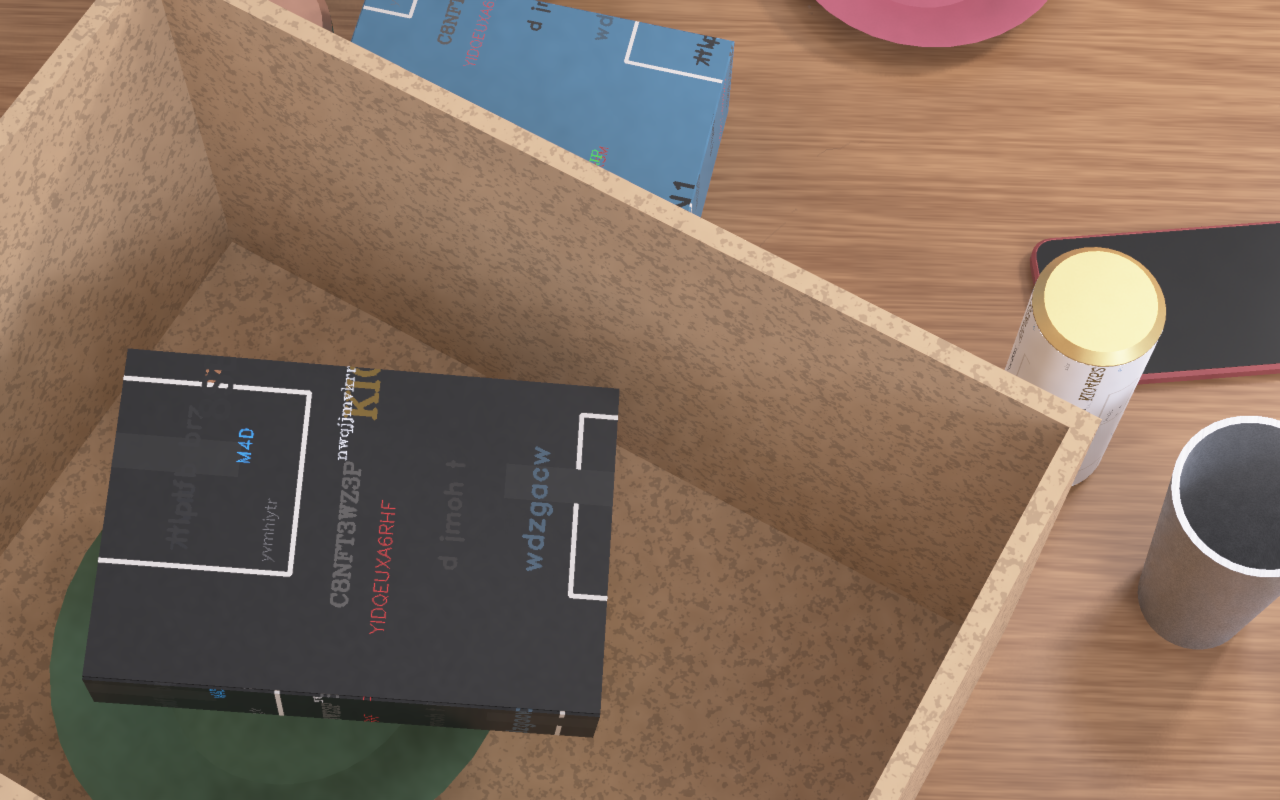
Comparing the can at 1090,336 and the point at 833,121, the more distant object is the point at 833,121.
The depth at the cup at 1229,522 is 100.6 centimeters.
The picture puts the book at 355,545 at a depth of 86.5 centimeters.
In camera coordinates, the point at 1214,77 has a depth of 114.0 centimeters.
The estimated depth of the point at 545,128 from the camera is 105.1 centimeters.
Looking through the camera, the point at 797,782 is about 98.6 centimeters away.
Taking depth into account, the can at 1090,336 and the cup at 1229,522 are 13.1 centimeters apart.
